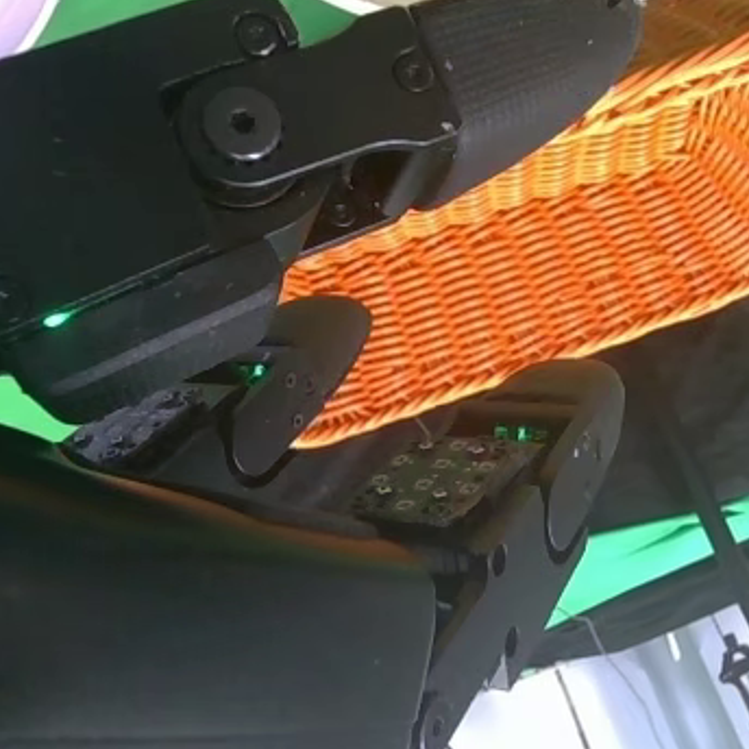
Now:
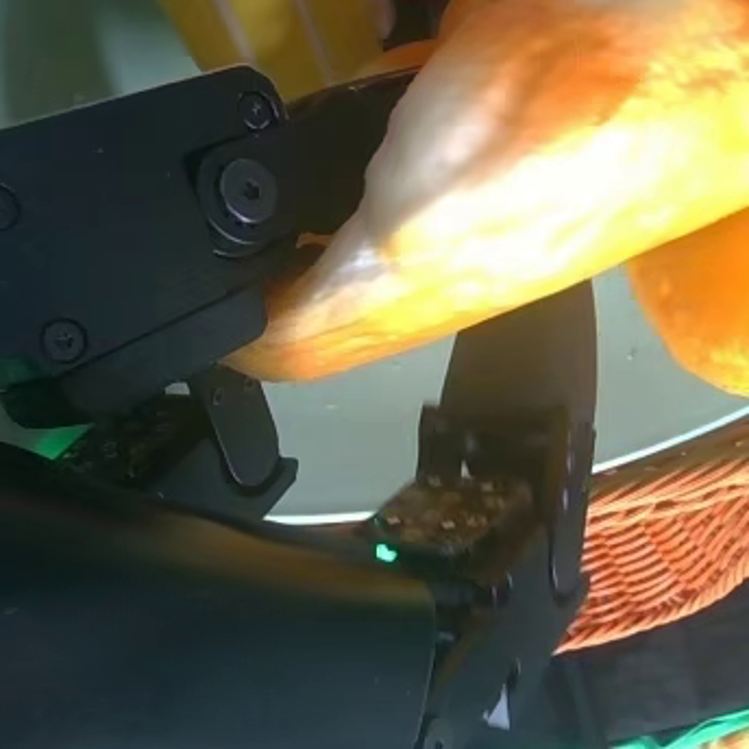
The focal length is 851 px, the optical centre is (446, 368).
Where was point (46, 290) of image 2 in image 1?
on the gripper
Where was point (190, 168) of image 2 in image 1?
on the gripper
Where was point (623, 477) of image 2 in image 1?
[702, 48]
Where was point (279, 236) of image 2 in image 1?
on the gripper
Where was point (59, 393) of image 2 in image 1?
on the gripper
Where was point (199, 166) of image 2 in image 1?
on the gripper
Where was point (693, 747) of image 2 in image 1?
out of view
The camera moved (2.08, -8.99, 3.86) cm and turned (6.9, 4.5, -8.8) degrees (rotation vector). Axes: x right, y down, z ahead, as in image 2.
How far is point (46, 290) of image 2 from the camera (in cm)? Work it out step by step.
In image 1: it moves with the camera, so can't triangulate
Estimated depth ~ 7.0 cm
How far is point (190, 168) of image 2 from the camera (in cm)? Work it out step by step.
In image 1: it moves with the camera, so can't triangulate
Estimated depth ~ 7.7 cm
